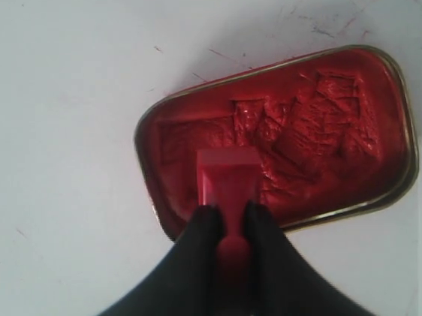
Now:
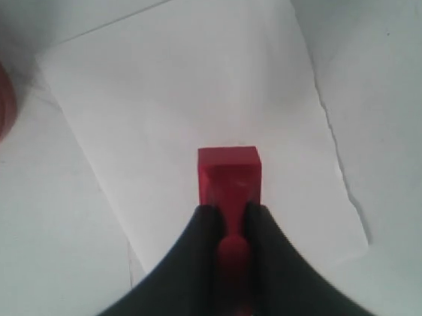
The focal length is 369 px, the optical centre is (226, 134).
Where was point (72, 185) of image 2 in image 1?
[391, 230]
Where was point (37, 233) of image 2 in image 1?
[351, 257]
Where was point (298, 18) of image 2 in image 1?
out of view
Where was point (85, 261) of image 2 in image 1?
[374, 289]
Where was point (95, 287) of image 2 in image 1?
[372, 311]
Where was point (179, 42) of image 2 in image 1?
out of view
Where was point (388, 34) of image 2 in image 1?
out of view
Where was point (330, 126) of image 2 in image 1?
out of view
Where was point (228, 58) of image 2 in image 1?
out of view
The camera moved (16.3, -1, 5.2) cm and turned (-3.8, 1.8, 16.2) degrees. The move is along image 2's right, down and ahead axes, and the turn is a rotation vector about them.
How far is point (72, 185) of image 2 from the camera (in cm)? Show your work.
Match in image 1: (391, 230)
Lens distortion: small
Corrected for the turn = (391, 230) rotated by (3.8, -1.8, -16.2) degrees = (392, 157)
Disparity in x = 392 − 72 = 320 px
Pixels from centre = 392 − 226 = 166 px
Depth = (focal length × move right − pixels from centre × move ahead) ÷ disparity = (369 × 16.3 − 166 × 5.2) ÷ 320 = (6014.7 − 863.2) ÷ 320 = 5151.5 ÷ 320 = 16.1 cm
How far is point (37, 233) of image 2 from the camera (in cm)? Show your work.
Match in image 1: (351, 257)
Lens distortion: small
Corrected for the turn = (351, 257) rotated by (3.8, -1.8, -16.2) degrees = (361, 193)
Disparity in x = 361 − 37 = 324 px
Pixels from centre = 361 − 226 = 135 px
Depth = (focal length × move right − pixels from centre × move ahead) ÷ disparity = (369 × 16.3 − 135 × 5.2) ÷ 324 = (6014.7 − 702) ÷ 324 = 5312.7 ÷ 324 = 16.4 cm
